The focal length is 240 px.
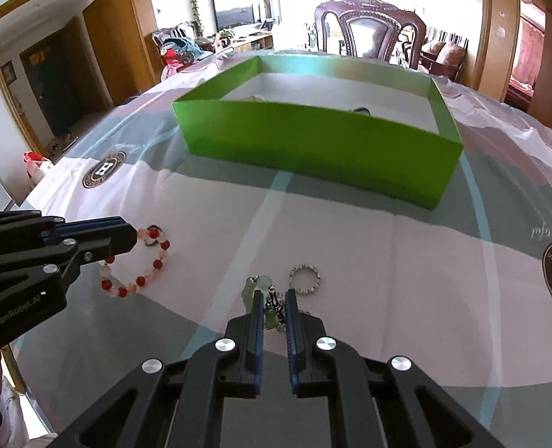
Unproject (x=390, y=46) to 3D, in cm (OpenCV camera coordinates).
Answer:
(44.1, -69.9, 68.2)

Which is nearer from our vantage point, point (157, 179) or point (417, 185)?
point (417, 185)

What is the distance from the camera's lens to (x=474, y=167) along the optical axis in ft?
0.748

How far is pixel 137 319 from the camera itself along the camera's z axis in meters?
0.150

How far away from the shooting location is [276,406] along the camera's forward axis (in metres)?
0.111

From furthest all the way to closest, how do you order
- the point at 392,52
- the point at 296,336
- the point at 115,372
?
1. the point at 392,52
2. the point at 115,372
3. the point at 296,336

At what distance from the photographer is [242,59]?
0.604 metres

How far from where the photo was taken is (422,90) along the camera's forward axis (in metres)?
0.263

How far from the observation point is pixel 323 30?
29.43 inches

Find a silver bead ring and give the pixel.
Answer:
(305, 279)

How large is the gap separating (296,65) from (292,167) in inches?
8.48

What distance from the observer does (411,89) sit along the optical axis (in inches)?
10.74

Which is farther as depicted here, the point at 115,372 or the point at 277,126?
the point at 277,126

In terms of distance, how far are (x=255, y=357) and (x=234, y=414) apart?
3.07 inches

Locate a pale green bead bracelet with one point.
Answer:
(266,285)

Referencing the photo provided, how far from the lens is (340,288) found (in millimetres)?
156

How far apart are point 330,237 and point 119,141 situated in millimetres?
388

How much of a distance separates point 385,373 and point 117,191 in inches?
12.27

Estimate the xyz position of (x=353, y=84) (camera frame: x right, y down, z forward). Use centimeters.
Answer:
(11.4, -20.9, 30.6)
